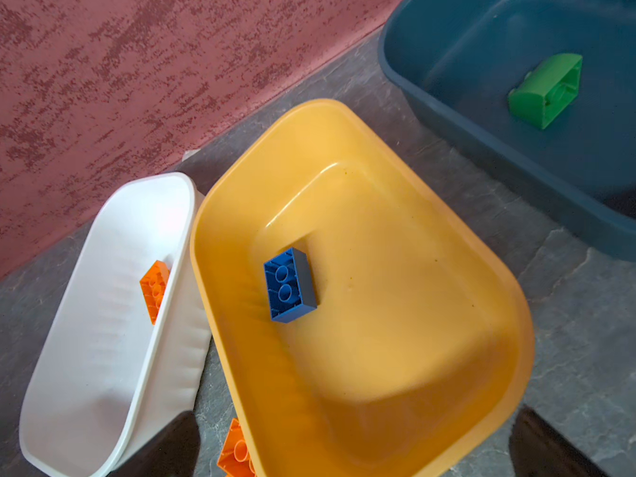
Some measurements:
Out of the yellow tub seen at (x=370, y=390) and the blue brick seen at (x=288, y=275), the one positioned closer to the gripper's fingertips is the yellow tub.
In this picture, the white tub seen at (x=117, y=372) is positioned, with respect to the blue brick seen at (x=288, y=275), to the left.
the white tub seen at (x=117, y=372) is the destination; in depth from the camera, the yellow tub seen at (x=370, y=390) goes farther
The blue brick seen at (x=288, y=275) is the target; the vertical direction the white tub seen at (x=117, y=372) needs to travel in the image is up.
